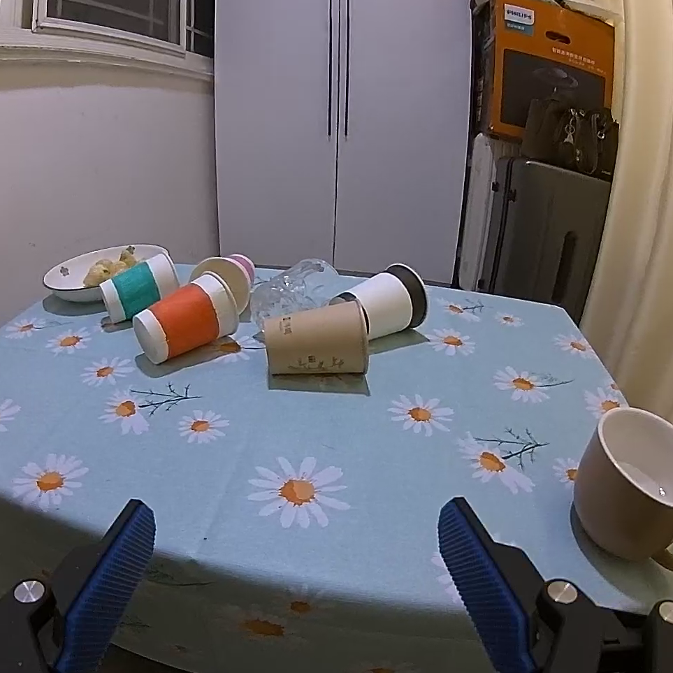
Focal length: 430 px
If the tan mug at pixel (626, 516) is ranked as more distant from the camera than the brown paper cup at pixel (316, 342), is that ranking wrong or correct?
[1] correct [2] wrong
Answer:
2
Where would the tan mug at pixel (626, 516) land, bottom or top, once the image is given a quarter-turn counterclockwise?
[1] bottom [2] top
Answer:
2
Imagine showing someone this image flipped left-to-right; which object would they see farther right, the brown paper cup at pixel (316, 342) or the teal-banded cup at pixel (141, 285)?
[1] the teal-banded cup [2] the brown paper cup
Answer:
1
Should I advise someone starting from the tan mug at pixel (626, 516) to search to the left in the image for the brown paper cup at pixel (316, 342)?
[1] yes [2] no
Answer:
1
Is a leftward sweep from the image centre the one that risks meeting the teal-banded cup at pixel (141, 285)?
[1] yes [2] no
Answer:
1
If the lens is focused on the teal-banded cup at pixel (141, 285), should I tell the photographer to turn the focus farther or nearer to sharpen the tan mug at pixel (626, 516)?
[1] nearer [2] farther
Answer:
1
